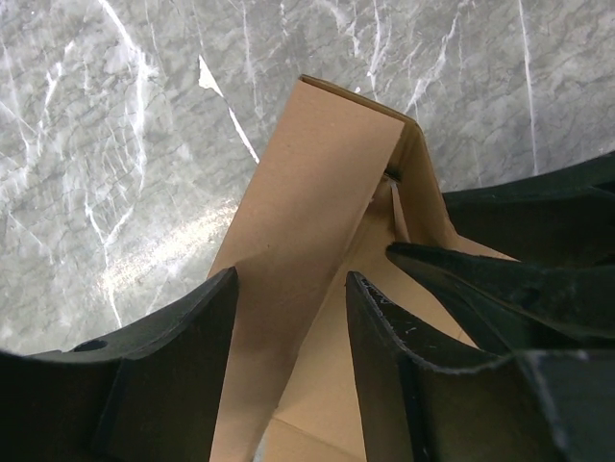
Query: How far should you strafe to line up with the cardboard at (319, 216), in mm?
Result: Approximately 11 mm to the right.
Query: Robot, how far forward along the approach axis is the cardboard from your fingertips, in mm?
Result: Looks like 21 mm.
